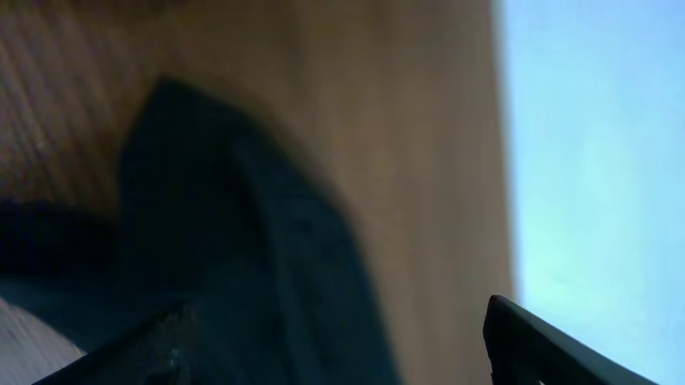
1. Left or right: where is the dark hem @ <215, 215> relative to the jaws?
Left.
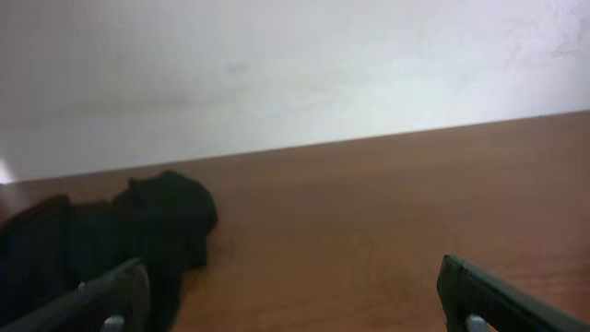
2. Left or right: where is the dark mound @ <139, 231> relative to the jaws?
Left.
